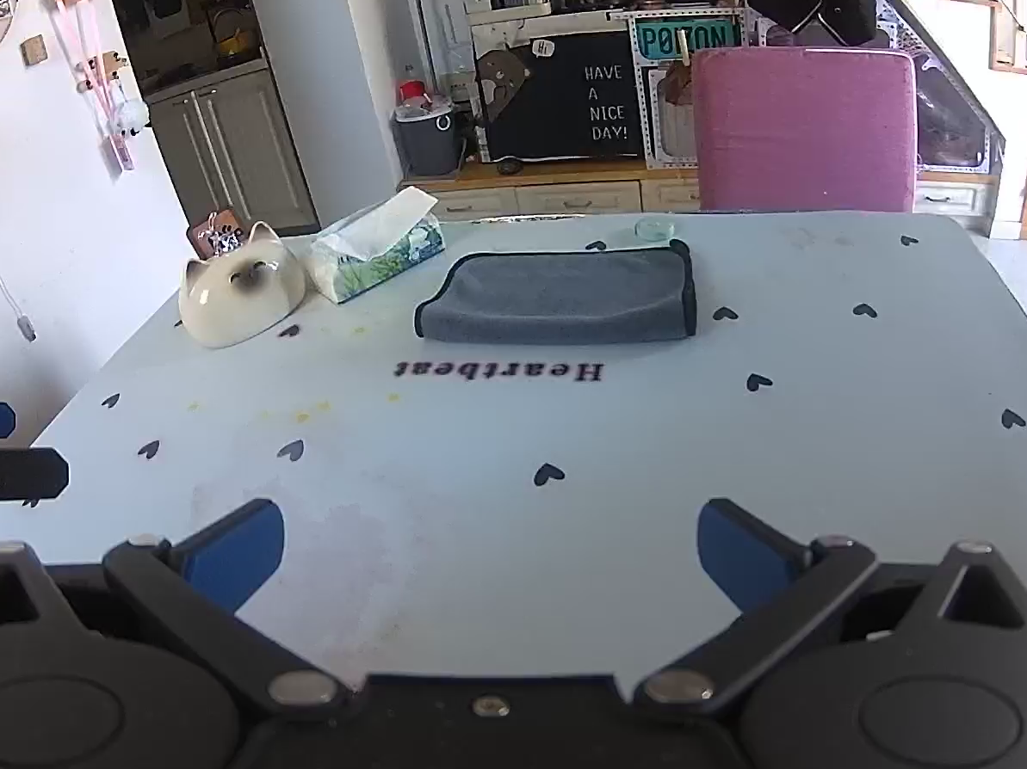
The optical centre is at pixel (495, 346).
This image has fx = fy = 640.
**Question:** where is the cream cat-shaped ceramic relative to the camera? answer as x, y, z in m, using x right, y down, z forward.
**Answer:** -0.323, -0.063, 0.752

**Question:** Estimate the offset from the camera to the tissue pack in m, expressed along x right, y down, z forward.
**Answer:** -0.131, -0.141, 0.814

